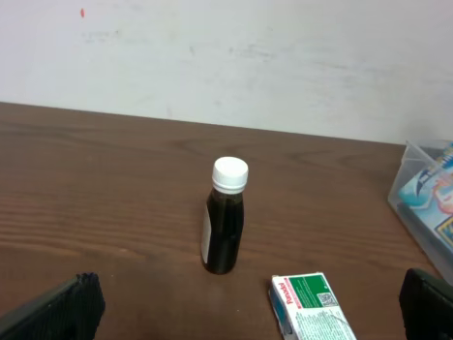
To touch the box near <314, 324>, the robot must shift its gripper 0.055 m right, 0.138 m down and 0.096 m forward.
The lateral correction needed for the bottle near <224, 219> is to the left.
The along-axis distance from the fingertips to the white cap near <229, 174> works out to 0.162 m.
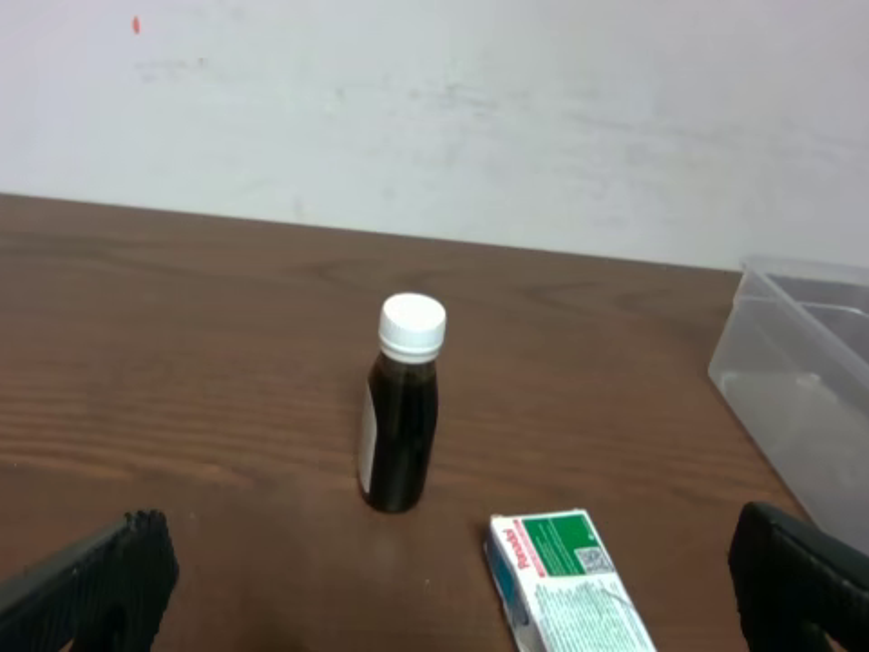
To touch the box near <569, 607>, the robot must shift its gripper 0.055 m right, 0.138 m down and 0.096 m forward.
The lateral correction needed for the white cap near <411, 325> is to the left.
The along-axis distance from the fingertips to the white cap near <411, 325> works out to 0.163 m.
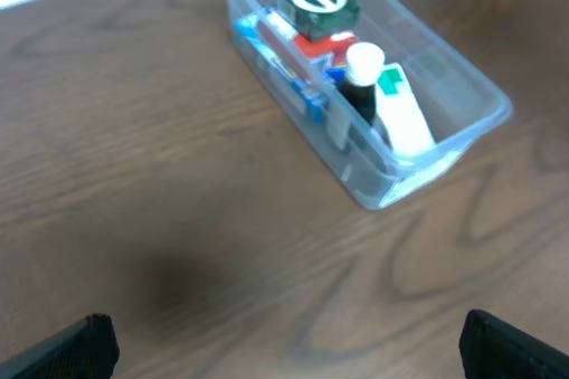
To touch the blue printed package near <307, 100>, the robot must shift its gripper 0.030 m right, 0.002 m up and 0.315 m forward.
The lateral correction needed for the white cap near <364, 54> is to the right.
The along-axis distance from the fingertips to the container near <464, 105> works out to 0.272 m.
